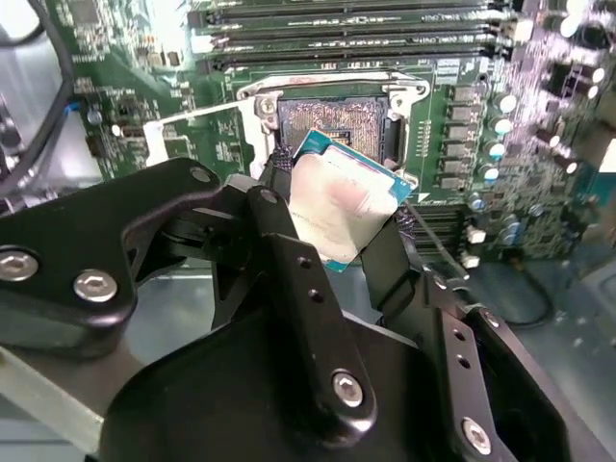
Question: Does the surface at (516, 243) or the surface at (420, 449) sit farther from the camera? Answer in a sentence.
Answer: In terms of distance to the camera, between the surface at (516, 243) and the surface at (420, 449) the larger belongs to the surface at (516, 243).

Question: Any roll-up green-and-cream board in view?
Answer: No.

Question: I want to know how far the cpu at pixel (339, 204) is from the surface at (447, 168). No need to be exact. Answer in a sentence.
Answer: The distance of the cpu at pixel (339, 204) from the surface at (447, 168) is about 104 millimeters.

